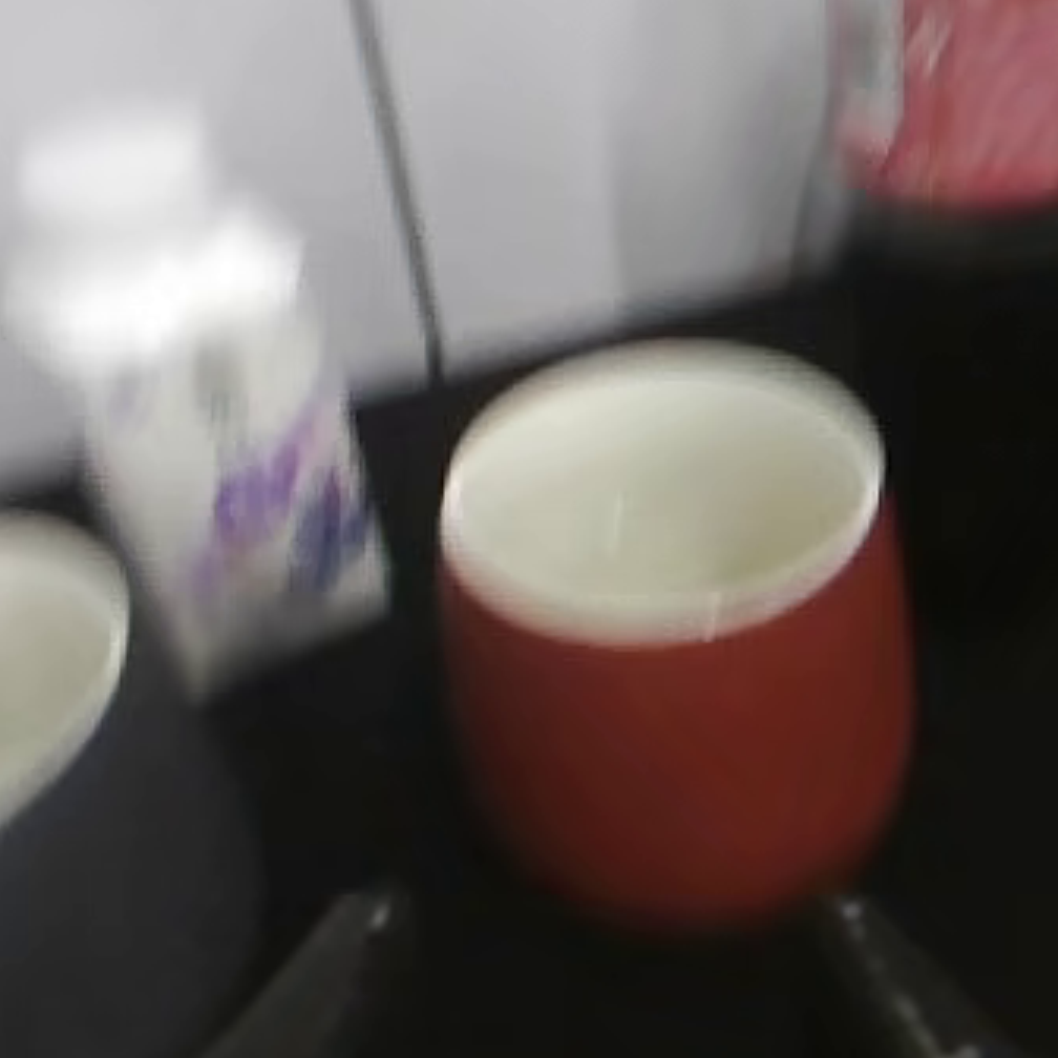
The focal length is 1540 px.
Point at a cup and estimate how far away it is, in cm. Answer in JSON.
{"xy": [678, 650], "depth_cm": 24.0}
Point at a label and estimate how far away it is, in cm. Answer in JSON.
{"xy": [1028, 61], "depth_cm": 25.9}
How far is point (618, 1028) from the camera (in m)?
0.273
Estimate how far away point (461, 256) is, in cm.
43.8
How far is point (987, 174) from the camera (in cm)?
27.3
